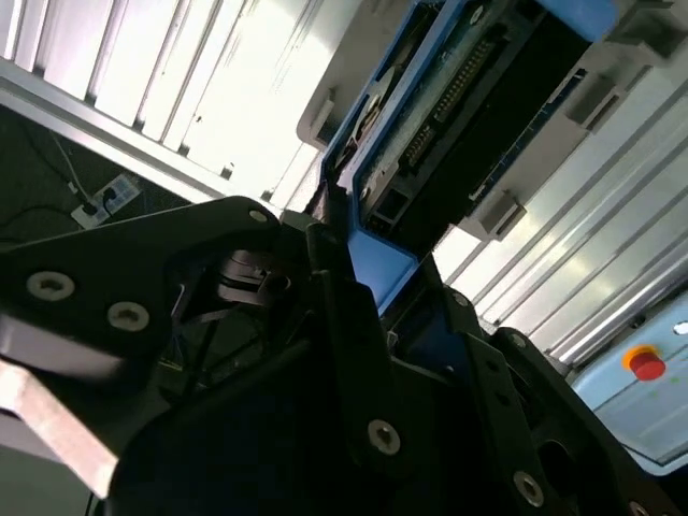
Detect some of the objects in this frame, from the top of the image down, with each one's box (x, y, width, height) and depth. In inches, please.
1. white power strip: [71, 174, 70, 55], 48.6 in
2. red emergency stop button: [624, 346, 41, 36], 16.8 in

